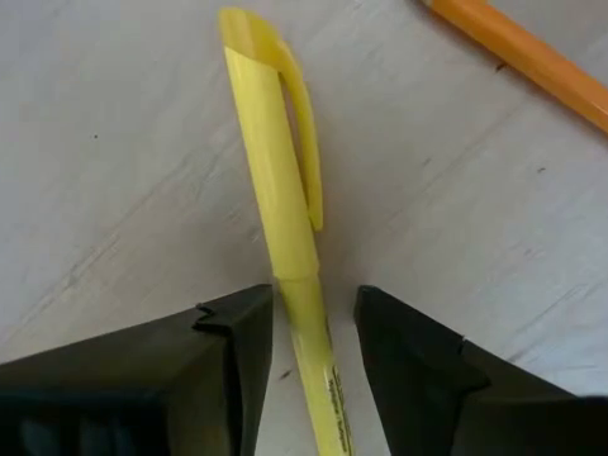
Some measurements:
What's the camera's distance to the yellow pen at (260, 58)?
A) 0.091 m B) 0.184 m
A
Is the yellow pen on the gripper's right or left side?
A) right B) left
B
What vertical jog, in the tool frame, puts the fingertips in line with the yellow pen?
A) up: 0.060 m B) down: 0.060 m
A
